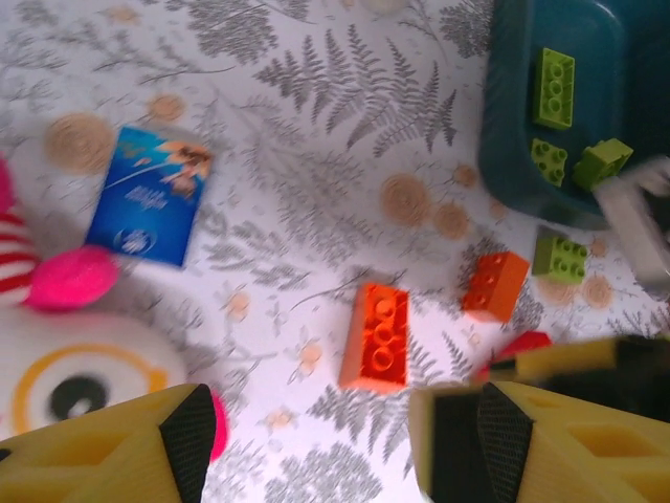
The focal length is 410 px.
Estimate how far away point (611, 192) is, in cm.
13.0
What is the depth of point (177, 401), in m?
0.079
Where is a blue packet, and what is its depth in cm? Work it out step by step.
Location: (147, 194)
Endpoints: (132, 256), (168, 140)
Apparent size = √((168 − 132)² + (256 − 140)²) = 121 px
Real size ≈ 7.0 cm
Depth = focal length × real size / apparent size = 410 × 7.0 / 121 = 23.7 cm
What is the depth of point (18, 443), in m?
0.065
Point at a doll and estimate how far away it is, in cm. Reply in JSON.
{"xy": [72, 367], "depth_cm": 17.2}
